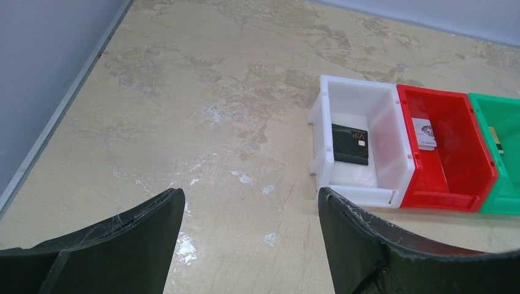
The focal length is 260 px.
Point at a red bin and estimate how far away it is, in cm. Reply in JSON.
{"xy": [455, 174], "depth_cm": 40.1}
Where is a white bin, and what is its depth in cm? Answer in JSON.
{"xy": [358, 104], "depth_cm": 42.9}
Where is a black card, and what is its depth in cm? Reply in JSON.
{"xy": [349, 137], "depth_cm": 43.3}
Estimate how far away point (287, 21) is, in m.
0.55
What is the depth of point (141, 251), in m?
0.10
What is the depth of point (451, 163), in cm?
41.4
